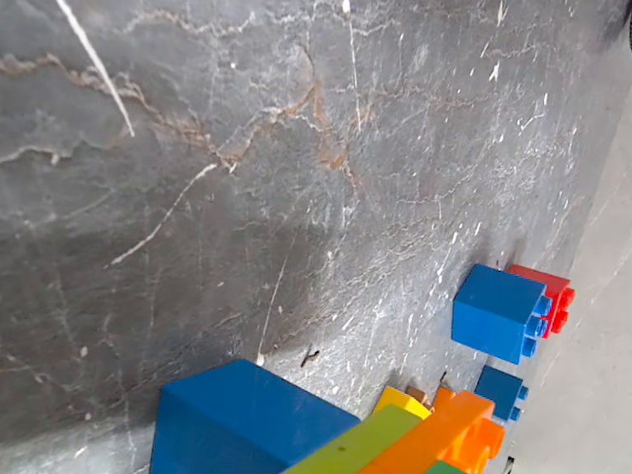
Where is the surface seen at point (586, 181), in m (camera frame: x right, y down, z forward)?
(0.271, -0.049, 0.618)

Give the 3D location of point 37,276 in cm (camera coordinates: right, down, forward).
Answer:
(-4.9, 0.6, 9.1)

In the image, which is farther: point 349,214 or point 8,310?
point 349,214

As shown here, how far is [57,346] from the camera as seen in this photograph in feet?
0.321

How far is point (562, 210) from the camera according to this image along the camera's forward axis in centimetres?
54.4

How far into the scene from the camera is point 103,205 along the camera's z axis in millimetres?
101

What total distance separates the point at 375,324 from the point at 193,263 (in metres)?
0.119

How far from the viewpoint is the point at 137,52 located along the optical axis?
10.1cm

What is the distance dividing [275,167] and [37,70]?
0.068 m

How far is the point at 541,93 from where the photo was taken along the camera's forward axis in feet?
1.159

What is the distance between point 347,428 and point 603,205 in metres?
0.712

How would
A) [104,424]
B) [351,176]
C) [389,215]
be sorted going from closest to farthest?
[104,424] < [351,176] < [389,215]

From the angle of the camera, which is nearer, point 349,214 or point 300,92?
point 300,92

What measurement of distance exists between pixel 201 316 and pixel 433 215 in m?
0.147

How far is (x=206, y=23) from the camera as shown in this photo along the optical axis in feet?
0.372

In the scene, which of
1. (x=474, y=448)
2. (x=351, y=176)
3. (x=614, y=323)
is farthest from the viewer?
(x=614, y=323)

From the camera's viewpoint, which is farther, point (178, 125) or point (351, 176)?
point (351, 176)

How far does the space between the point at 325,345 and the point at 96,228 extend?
0.111m

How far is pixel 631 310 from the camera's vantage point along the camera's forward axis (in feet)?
2.428

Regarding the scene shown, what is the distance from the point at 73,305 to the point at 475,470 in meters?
0.106

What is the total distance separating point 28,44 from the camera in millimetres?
83

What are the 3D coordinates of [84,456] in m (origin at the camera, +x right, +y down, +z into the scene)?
(-0.049, 0.043, 0.109)

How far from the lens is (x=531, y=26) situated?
11.84 inches
